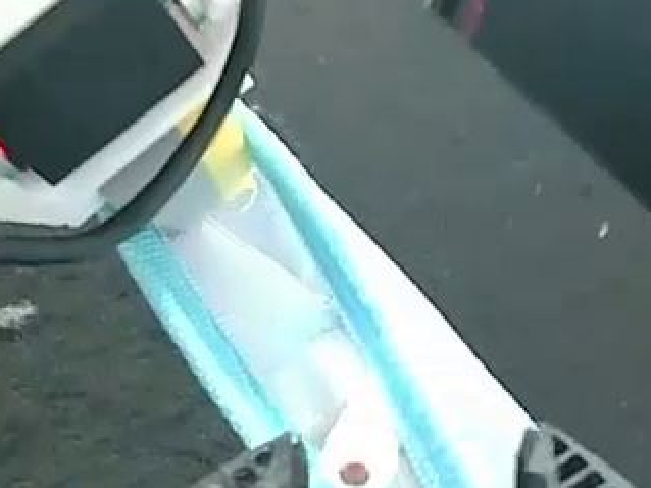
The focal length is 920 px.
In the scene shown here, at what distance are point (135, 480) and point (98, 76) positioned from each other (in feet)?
0.504

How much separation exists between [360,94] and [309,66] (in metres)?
0.029

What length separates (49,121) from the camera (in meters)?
0.162

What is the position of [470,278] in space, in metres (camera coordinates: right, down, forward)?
(0.063, 0.015, 0.396)

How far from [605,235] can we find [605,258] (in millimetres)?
17

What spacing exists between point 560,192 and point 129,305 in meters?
0.242

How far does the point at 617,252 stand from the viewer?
0.448 m

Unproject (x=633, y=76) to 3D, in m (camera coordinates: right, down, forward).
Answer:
(0.243, -0.132, 0.727)

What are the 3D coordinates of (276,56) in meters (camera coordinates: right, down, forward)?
(-0.024, -0.092, 0.466)

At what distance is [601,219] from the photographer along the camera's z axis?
46.3 centimetres

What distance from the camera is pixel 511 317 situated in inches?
15.23

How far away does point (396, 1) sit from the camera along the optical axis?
0.553 metres

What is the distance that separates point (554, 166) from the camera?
0.484 meters

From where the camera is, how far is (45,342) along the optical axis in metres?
0.301

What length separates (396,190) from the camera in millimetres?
422

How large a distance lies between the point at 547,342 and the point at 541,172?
12.2 cm

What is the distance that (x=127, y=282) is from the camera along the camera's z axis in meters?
0.330
